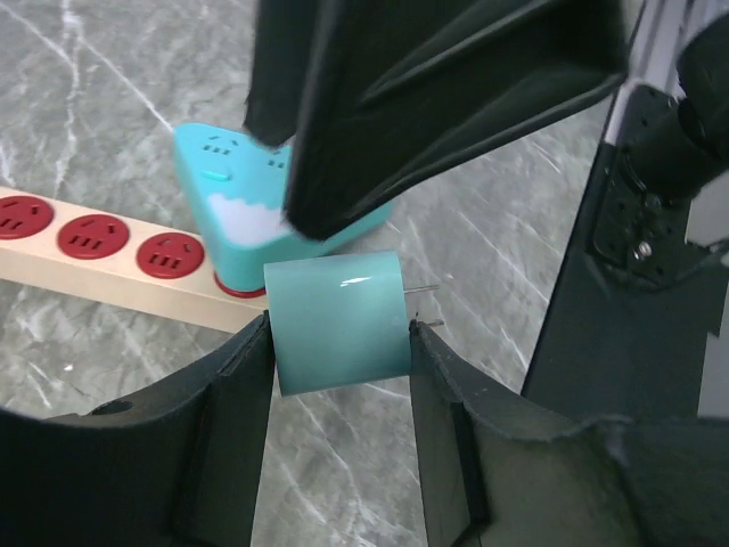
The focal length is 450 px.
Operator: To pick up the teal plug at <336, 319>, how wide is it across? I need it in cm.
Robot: 4.1 centimetres.
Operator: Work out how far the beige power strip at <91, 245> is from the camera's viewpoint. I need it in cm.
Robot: 24.6 centimetres.
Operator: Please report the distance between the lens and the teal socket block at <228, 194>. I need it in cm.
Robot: 25.0 centimetres.
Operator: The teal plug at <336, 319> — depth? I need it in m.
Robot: 0.134 metres.
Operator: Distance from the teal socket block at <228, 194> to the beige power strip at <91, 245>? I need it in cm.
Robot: 8.1 centimetres.
